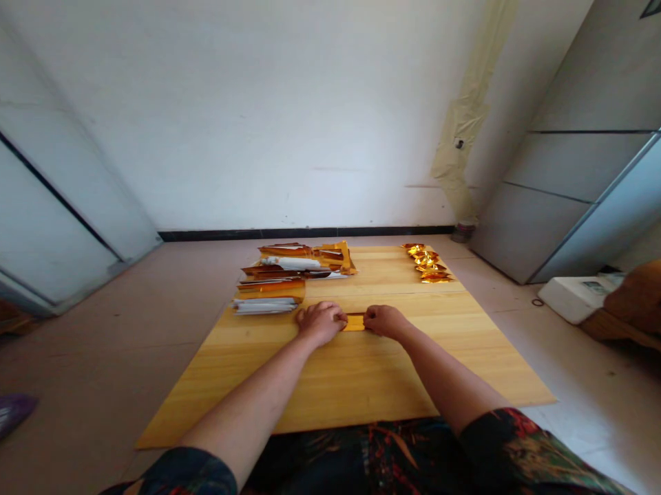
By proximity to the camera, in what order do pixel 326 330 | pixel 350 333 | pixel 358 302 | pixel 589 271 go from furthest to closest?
pixel 589 271 → pixel 358 302 → pixel 350 333 → pixel 326 330

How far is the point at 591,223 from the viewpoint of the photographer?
0.863 metres

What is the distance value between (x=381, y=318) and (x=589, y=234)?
1.393 meters

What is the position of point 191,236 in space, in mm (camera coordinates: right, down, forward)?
(-1087, -122, 1967)

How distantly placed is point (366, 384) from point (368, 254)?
1.545 ft

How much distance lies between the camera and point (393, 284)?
57.8 cm

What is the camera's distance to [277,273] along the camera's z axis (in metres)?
0.583

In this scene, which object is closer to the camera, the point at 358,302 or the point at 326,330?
the point at 326,330

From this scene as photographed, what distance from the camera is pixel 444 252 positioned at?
161.0 cm

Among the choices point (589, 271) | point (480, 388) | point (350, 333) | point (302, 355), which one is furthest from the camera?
point (589, 271)

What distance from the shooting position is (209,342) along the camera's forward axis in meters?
0.471

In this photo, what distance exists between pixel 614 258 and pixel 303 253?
2029mm

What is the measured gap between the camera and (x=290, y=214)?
1747 millimetres

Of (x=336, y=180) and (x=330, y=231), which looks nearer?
(x=336, y=180)

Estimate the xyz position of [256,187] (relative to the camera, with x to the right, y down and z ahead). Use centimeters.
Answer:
(-49.9, -55.7, 160.9)

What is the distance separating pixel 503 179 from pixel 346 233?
1.286 m

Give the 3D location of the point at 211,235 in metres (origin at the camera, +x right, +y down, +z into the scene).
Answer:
(-0.913, -0.132, 1.908)

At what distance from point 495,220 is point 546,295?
734 mm

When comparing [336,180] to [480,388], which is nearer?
[480,388]

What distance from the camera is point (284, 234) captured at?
74.15 inches

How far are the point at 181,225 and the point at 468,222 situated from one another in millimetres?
2237

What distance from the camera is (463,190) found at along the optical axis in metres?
1.594

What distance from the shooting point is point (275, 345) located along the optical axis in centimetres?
46.2
